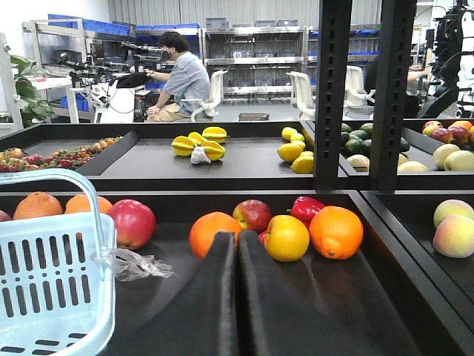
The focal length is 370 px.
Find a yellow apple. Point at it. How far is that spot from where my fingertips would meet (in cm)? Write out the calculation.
Where the fingertips would meet: pixel (241, 260), depth: about 12.0 cm
Yellow apple: pixel (288, 237), depth: about 63.5 cm
Forward = object depth - fingertip depth = 63.5 - 12.0 = 51.5 cm
Right of the fingertips: about 8.2 cm
Down from the fingertips: about 8.8 cm
Total distance = sqrt(forward^2 + right^2 + down^2) = sqrt(51.5^2 + 8.2^2 + 8.8^2) = 52.9 cm
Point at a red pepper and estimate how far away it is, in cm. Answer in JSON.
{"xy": [307, 210], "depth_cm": 74.4}
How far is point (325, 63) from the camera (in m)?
0.758
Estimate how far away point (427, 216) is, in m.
0.796
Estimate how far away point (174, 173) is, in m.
1.146
